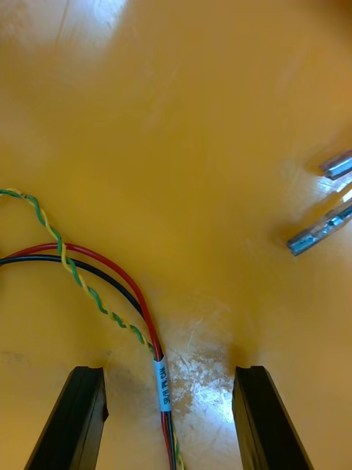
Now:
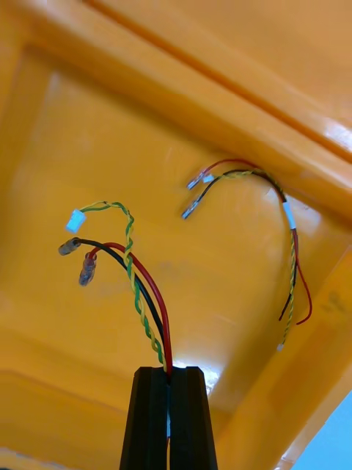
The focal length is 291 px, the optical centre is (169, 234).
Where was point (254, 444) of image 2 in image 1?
out of view
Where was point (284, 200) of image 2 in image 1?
out of view
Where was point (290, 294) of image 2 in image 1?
out of view
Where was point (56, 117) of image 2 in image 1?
out of view
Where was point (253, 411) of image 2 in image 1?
out of view
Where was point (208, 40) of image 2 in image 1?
out of view
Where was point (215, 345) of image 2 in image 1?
out of view
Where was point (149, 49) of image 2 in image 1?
out of view
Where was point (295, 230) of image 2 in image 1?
out of view
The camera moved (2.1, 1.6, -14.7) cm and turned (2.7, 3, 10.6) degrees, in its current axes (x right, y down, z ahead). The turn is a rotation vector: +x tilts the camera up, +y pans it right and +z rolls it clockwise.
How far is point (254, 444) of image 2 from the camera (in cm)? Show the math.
In image 1: out of view, so can't triangulate
Estimated depth ≈ 25.8 cm
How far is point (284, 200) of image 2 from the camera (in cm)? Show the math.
In image 1: out of view, so can't triangulate
Estimated depth ≈ 23.6 cm
